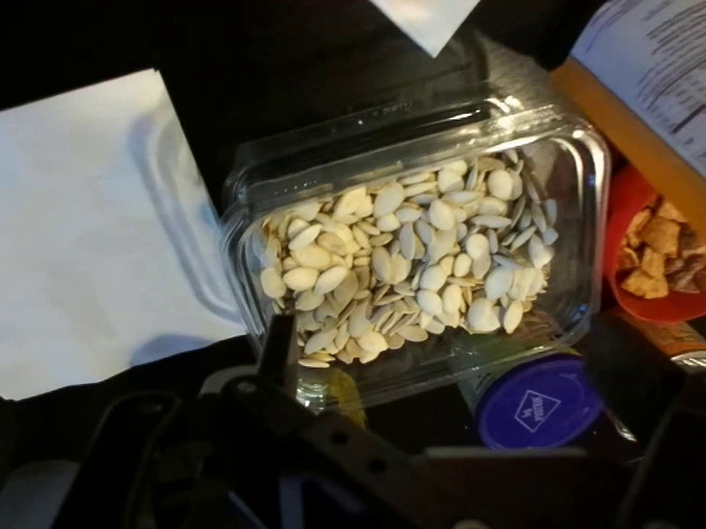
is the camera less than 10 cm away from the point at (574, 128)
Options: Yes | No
No

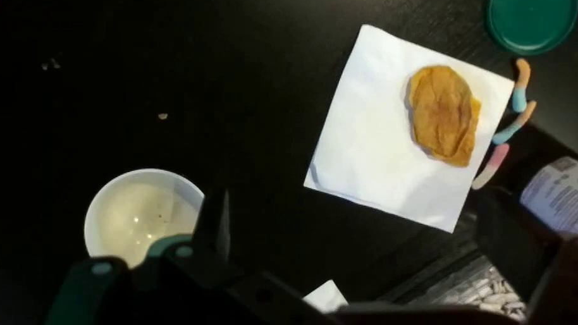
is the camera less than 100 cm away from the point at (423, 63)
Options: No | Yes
Yes

